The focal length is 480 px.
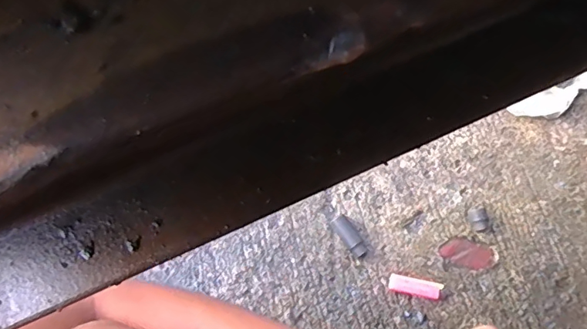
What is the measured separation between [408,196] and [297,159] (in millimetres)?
592

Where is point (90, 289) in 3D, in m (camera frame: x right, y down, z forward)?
(-0.063, 0.039, 0.148)

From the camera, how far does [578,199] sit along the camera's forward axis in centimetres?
70.5

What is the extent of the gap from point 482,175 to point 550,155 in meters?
0.11

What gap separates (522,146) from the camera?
2.425 ft

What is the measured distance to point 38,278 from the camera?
0.490 feet

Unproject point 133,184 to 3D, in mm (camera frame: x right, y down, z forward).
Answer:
(-52, 7, 157)

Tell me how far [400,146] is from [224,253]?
0.59 meters

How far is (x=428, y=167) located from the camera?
0.73 metres

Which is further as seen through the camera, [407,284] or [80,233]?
[407,284]

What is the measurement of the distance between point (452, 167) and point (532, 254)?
166mm

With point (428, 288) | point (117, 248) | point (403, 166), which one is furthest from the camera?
point (403, 166)

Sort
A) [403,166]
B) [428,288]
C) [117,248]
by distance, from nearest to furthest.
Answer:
1. [117,248]
2. [428,288]
3. [403,166]

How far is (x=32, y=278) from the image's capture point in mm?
150

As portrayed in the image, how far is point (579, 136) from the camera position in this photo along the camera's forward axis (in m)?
0.74

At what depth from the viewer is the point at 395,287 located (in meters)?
0.68

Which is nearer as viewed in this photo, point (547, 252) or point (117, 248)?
point (117, 248)

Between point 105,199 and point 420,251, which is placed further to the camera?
point 420,251

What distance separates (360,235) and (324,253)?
60 millimetres

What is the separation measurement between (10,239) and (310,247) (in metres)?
0.57

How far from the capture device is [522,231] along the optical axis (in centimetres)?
69.3

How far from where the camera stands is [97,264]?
0.492 ft

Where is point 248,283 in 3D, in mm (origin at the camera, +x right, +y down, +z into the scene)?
(-65, 173, 696)
